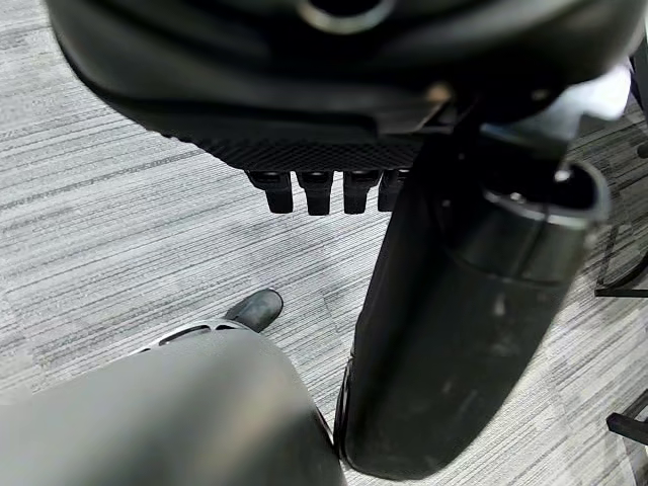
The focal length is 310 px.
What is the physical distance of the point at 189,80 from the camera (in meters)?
0.048

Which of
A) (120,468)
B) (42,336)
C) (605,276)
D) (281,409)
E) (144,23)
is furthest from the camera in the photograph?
(605,276)

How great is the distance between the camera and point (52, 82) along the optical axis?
0.545 m

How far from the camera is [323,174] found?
0.114 meters

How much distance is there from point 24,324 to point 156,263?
0.713 ft

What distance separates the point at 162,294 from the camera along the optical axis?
1.843 ft

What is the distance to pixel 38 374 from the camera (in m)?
0.498

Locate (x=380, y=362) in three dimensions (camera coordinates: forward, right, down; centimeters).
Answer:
(6.7, 0.9, 2.4)

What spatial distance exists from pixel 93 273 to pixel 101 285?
0.93 inches

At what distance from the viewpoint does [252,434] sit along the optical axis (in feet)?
0.304

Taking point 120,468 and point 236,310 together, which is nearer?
point 120,468

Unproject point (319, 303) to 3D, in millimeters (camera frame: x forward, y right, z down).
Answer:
(640, -42, 104)

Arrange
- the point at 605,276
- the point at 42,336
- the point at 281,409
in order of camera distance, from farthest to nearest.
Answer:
the point at 605,276
the point at 42,336
the point at 281,409

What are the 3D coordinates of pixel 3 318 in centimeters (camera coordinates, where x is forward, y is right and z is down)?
(49.3, -54.8, 10.7)

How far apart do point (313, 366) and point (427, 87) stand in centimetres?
63.4

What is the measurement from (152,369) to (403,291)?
0.095 meters

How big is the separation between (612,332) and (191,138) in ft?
3.847

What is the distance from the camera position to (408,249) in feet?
0.182

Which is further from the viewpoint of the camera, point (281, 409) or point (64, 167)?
point (64, 167)

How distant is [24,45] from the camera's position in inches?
21.14

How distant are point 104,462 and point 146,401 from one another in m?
0.018

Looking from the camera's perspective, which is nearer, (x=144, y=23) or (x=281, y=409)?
(x=144, y=23)

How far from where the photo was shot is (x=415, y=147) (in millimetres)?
63
